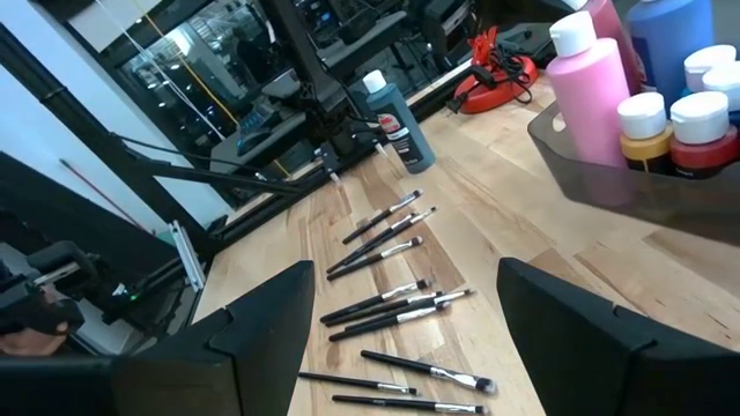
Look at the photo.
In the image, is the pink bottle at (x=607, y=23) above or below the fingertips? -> Above
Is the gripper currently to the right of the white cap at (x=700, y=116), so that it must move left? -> No
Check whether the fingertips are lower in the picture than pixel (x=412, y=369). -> No
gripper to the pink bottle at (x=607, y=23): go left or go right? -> Right
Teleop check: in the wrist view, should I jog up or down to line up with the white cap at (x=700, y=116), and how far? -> 0.029 m up
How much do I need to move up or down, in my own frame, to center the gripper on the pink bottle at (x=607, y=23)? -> 0.089 m up
